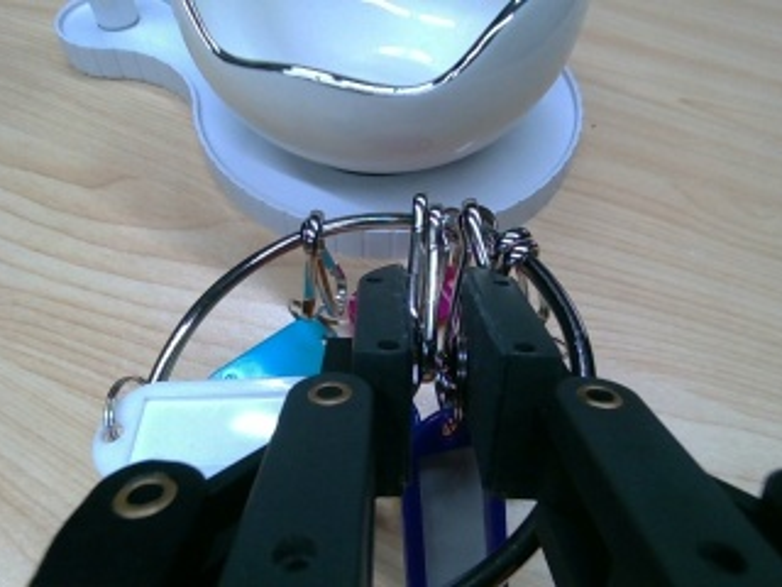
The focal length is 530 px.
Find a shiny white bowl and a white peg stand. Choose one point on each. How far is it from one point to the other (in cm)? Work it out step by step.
Shiny white bowl: at (382, 106), depth ≈ 14.5 cm
White peg stand: at (118, 35), depth ≈ 25.3 cm
Difference across the image ≈ 14.7 cm
Depth difference = 25.3 - 14.5 = 10.8 cm
Distance = √(difference across the image² + depth difference²) = √(14.7² + 10.8²) = 18.2 cm
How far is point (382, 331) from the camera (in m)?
0.085
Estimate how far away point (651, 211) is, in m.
0.216
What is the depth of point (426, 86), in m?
0.143
